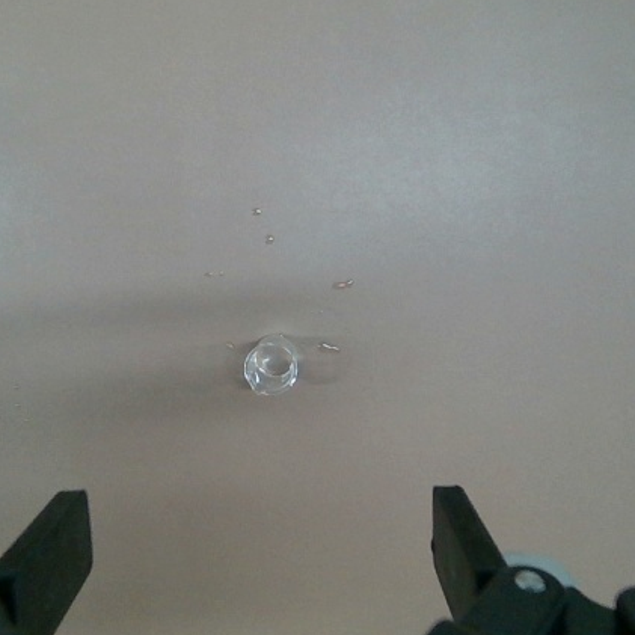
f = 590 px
the cup at (269, 365) distance along gripper axis: 0.44 m
